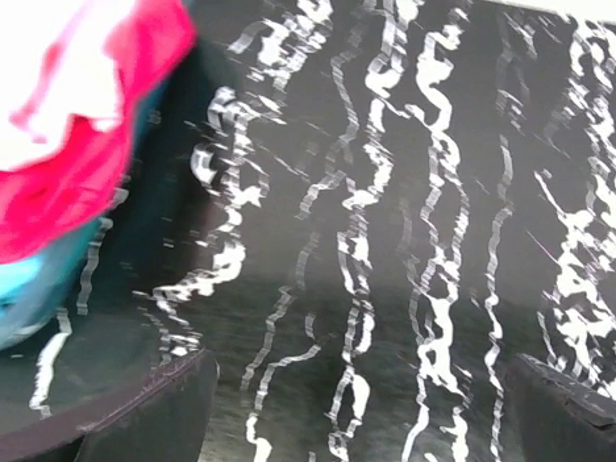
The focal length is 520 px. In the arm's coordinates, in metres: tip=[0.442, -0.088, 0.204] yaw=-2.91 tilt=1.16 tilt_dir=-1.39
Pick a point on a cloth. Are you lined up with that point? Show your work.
Cloth: pixel (4, 215)
Where the gripper would land if lowered straight down: (330, 417)
Gap right in the picture ≈ -0.159 m
Gap up in the picture ≈ 0.081 m
Picture right, in the arm's axes = (cos(yaw), sin(yaw)) = (cos(-2.91), sin(-2.91)) = (-0.973, -0.230)
Picture up, in the arm's axes = (-sin(yaw), cos(yaw)) = (0.230, -0.973)
Move = gap right * picture right + gap up * picture up = -0.159 * (-0.973, -0.230) + 0.081 * (0.230, -0.973) = (0.173, -0.042) m
New position = tip + move = (0.442, -0.088) + (0.173, -0.042) = (0.615, -0.130) m
Length of the move = sqrt(0.173^2 + (-0.042)^2) = 0.178 m
Lined up (within 0.02 m)? 0.178 >= 0.02, so no
